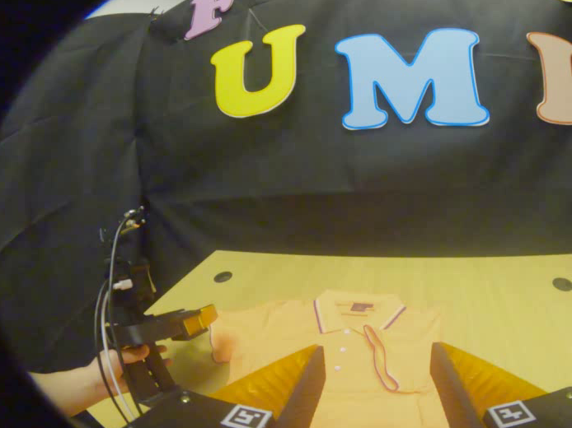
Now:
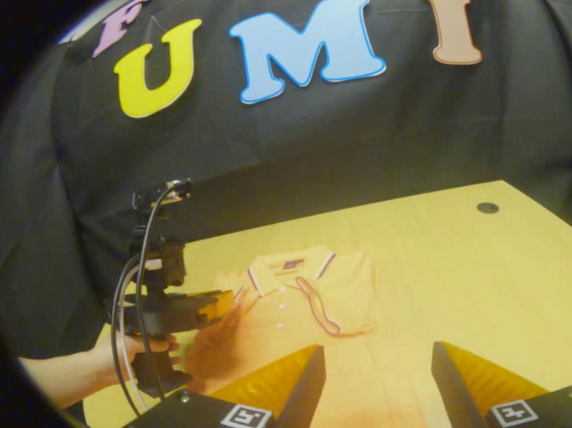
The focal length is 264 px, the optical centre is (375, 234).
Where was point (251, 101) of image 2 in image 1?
[352, 127]
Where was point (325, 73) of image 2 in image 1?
[429, 114]
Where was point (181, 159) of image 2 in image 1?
[273, 168]
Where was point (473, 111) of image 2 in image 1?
[568, 177]
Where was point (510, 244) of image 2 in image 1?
out of view
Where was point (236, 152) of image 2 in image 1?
[327, 178]
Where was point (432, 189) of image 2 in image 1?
[513, 252]
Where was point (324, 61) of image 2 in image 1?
[430, 101]
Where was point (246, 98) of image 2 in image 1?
[347, 123]
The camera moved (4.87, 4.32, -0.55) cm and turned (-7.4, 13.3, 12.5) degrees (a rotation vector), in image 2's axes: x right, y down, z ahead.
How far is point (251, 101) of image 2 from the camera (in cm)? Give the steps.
In image 1: (352, 127)
Lens distortion: too large to triangulate
Estimated depth ~ 50.0 cm
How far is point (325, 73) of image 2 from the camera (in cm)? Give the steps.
In image 1: (429, 114)
Lens distortion: too large to triangulate
Estimated depth ~ 49.7 cm
